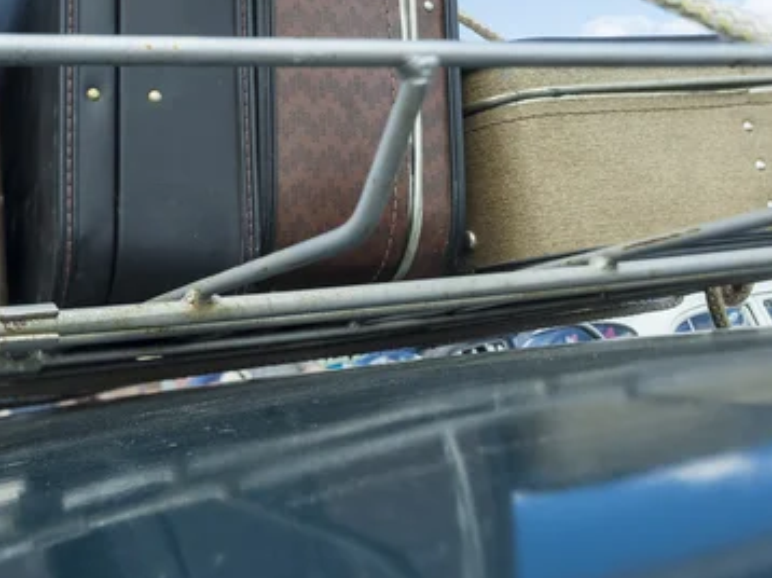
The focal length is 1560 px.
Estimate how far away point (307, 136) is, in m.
1.409
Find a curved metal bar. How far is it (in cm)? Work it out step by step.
Position in the image: (356, 216)
Edges: (152, 300), (436, 65)
Size in pixels = √((436 − 152)² + (300 − 65)²) = 369 px
Actual size ≈ 23.8 cm
Depth = focal length × actual size / size in pixels = 1560 × 23.8 / 369 = 100.6 cm
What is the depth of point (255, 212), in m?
1.370
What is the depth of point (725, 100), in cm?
155.4
